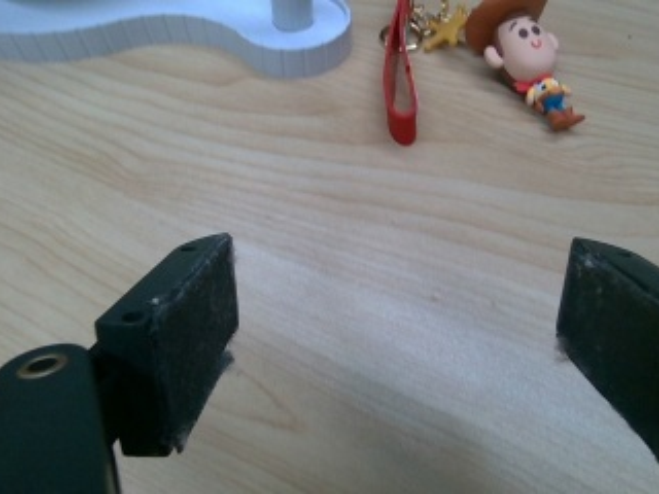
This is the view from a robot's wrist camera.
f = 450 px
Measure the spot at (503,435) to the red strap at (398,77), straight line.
166mm
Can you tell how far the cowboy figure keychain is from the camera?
194mm
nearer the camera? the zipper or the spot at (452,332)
I can't find the zipper in this picture.
